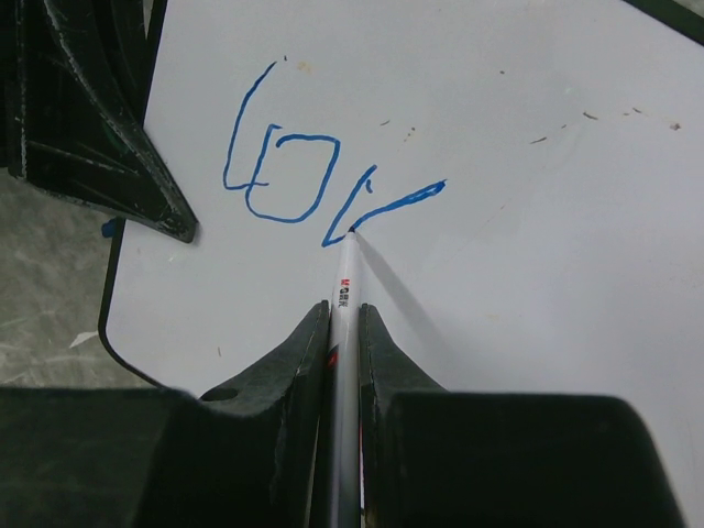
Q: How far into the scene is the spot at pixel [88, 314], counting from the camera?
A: Depth: 32.8 cm.
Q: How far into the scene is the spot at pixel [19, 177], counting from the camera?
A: Depth: 20.0 cm.
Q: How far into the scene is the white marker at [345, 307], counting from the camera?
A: Depth: 14.0 cm.
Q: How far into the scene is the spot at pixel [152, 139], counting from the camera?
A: Depth: 20.2 cm.
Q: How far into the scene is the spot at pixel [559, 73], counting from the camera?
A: Depth: 14.5 cm.
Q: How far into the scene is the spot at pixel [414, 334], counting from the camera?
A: Depth: 20.7 cm.
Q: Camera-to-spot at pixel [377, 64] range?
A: Close to 15.9 cm.
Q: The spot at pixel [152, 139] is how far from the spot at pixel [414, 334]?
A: I get 15.4 cm.
